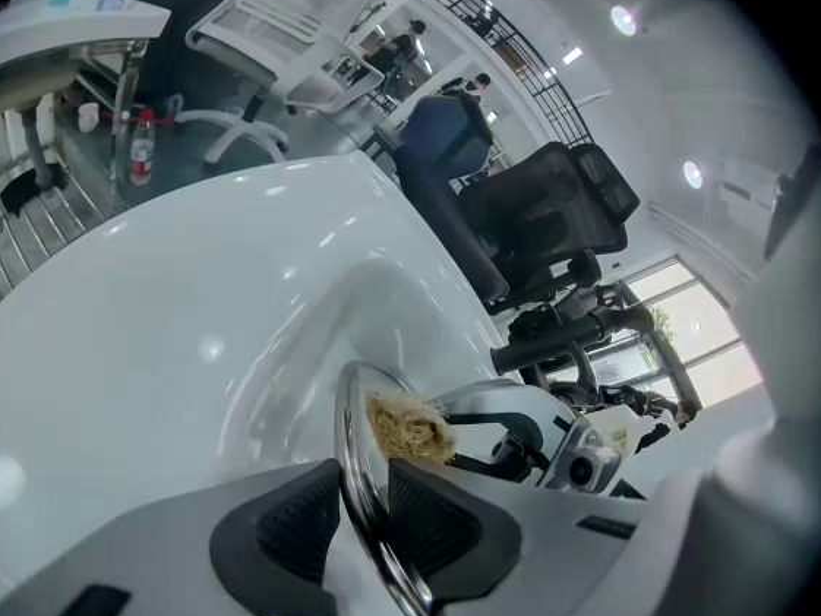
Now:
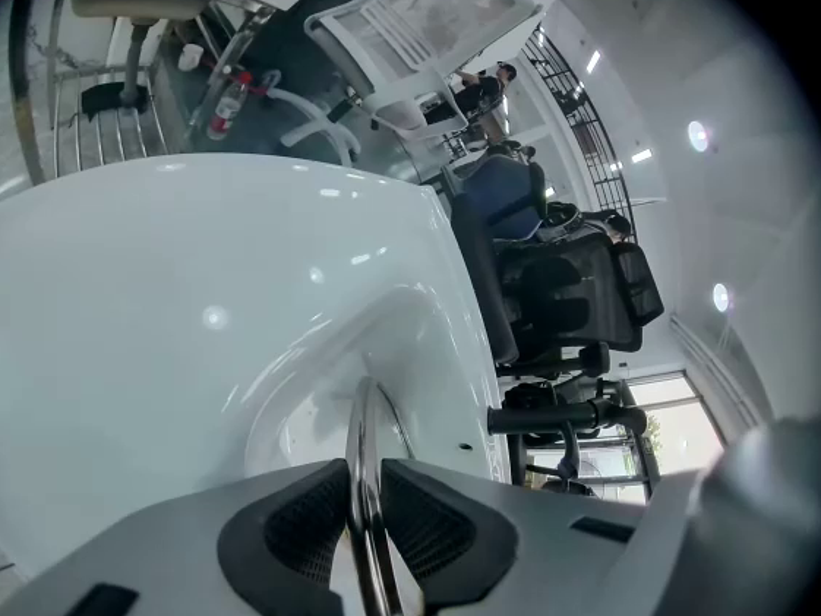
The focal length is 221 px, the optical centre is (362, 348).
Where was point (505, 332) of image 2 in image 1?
[489, 269]
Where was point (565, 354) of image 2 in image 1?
[555, 272]
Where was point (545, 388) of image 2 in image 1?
[546, 310]
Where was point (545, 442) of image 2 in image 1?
[561, 363]
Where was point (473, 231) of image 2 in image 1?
[424, 180]
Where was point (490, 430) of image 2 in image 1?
[500, 371]
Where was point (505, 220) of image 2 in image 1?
[454, 158]
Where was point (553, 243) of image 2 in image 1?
[509, 166]
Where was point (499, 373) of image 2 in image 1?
[495, 311]
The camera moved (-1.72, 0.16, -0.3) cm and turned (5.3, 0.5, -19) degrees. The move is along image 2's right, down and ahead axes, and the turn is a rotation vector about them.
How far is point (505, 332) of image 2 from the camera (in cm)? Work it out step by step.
Same point in image 1: (489, 269)
Lens distortion: too large to triangulate
Depth by eye ~ 48.8 cm
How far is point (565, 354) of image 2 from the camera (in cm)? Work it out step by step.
Same point in image 1: (555, 272)
Lens distortion: too large to triangulate
Depth by eye ~ 70.7 cm
